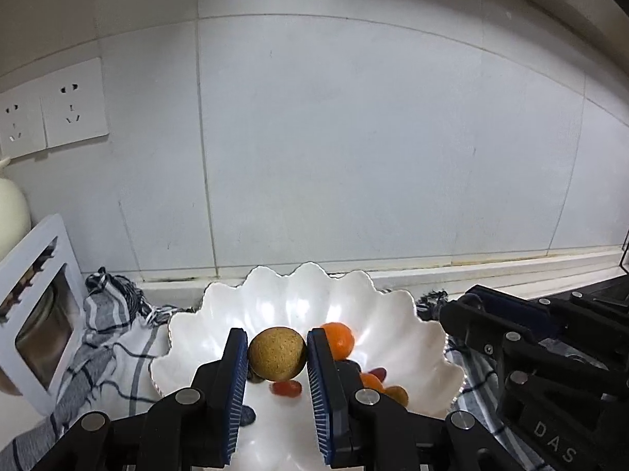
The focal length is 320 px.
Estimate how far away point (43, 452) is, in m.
0.205
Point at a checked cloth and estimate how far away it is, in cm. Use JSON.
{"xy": [100, 370], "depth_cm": 30.0}
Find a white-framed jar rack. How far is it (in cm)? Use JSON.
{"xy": [28, 308], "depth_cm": 24.1}
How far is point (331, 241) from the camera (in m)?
0.398
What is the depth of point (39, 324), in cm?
27.4
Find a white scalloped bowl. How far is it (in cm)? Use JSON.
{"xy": [389, 314], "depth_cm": 34.9}
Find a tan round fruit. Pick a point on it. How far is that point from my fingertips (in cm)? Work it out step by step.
Where the fingertips would meet: at (275, 338), depth ≈ 13.1 cm
Tan round fruit: at (278, 353), depth ≈ 11.3 cm
Forward = object depth - fingertip depth = 11.3 - 13.1 = -1.8 cm
Right of the fingertips ≈ 0.1 cm
Down from the fingertips ≈ 0.1 cm
Total distance = √(forward² + right² + down²) = √((-1.8)² + 0.1² + 0.1²) = 1.8 cm
